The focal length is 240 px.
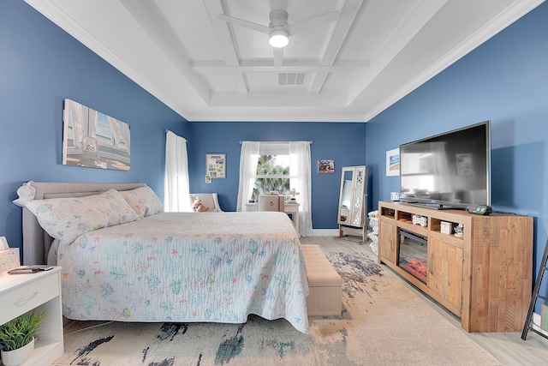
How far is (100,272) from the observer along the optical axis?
1710 mm

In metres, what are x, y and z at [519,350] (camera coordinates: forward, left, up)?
(1.62, -1.67, -1.13)

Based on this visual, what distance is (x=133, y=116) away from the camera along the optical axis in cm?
304

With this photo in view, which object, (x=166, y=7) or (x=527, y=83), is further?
(x=166, y=7)

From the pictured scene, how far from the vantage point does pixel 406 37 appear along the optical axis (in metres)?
2.35

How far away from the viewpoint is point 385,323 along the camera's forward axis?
1921 mm

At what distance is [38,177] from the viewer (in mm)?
1865

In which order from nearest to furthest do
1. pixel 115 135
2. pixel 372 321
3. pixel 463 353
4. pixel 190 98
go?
pixel 463 353 → pixel 372 321 → pixel 115 135 → pixel 190 98

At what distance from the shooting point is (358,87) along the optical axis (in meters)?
3.78

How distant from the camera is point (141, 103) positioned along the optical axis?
323 centimetres

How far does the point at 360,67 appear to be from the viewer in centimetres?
325

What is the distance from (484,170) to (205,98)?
386 cm

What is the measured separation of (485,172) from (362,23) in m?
1.82

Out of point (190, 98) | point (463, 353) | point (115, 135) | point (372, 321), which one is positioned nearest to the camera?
point (463, 353)

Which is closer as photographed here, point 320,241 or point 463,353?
point 463,353

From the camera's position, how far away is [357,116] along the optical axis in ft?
16.4

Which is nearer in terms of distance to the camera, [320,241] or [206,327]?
[206,327]

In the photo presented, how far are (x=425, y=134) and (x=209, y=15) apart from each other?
2880 mm

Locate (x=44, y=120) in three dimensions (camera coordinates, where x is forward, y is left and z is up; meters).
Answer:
(1.91, 1.84, 0.50)

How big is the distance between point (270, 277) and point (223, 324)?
0.60 meters

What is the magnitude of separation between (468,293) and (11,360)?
2.96 m

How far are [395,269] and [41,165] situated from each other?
3.71m

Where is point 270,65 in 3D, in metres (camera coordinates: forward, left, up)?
(3.30, 0.05, 1.63)
